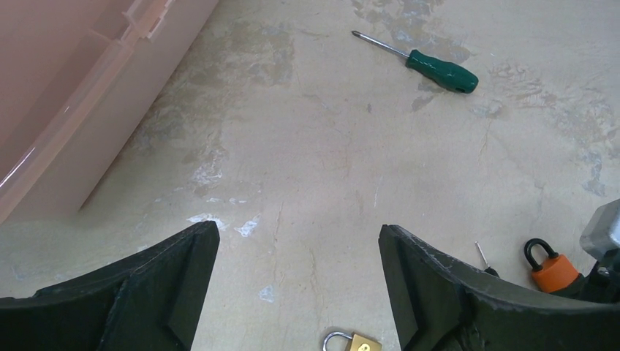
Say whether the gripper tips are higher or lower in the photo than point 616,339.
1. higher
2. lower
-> 1.
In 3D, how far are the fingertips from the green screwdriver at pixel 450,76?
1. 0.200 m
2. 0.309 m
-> 2.
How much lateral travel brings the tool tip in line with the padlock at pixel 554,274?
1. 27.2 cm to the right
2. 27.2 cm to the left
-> 1.
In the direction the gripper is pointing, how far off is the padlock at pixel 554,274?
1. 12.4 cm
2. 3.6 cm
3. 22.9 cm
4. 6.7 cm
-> 4.
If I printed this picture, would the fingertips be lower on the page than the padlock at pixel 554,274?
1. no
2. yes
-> 1.
